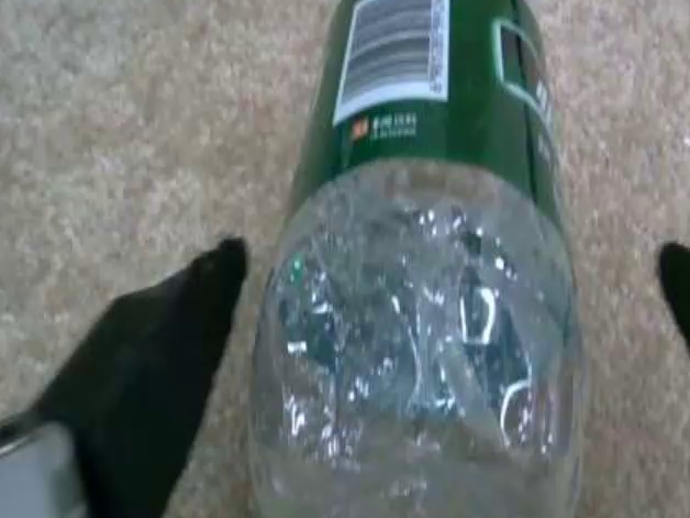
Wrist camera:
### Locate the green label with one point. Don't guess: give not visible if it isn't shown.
x=424, y=129

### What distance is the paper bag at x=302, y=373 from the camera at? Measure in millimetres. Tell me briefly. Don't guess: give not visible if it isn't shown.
not visible

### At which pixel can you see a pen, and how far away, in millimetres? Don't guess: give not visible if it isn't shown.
not visible

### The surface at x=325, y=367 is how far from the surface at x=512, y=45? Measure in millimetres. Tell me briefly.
I get 59mm.

